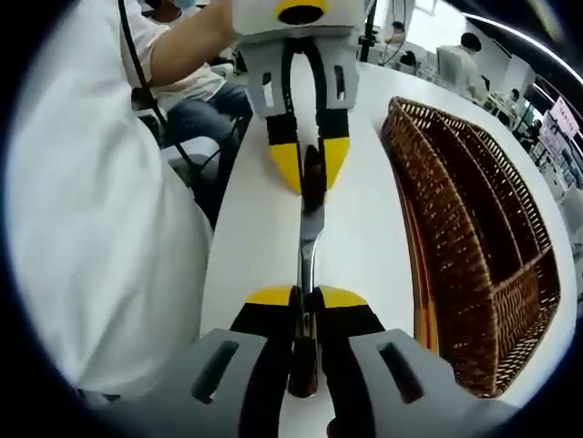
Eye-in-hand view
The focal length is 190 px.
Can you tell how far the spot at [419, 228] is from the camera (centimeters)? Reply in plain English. The z-distance from the camera to the spot at [419, 228] is 15.5 cm.
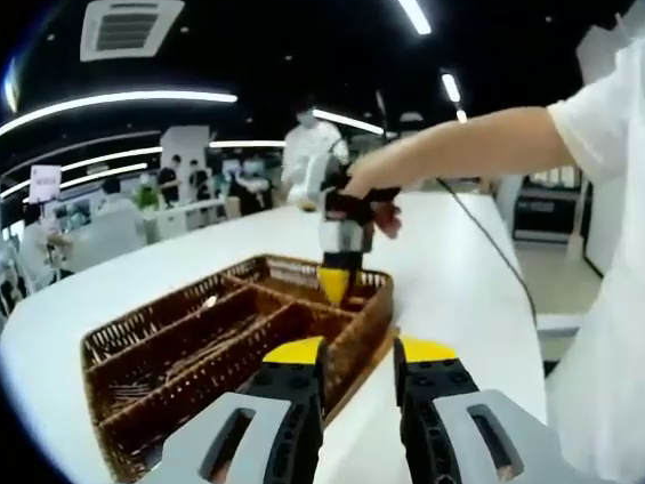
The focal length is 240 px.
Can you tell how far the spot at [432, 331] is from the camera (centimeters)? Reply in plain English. The z-distance from the camera to the spot at [432, 331] is 24.3 cm.
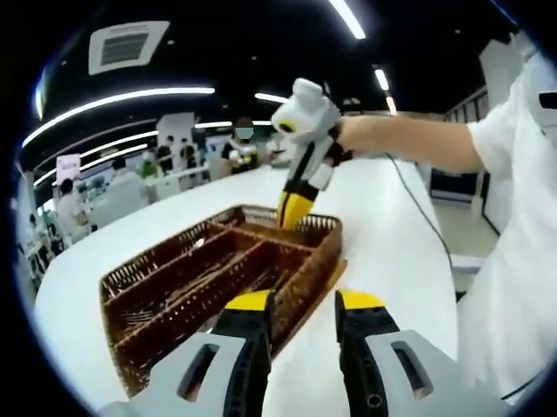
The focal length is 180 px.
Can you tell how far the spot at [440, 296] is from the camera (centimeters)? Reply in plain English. The z-distance from the camera to the spot at [440, 296] is 16.2 cm.
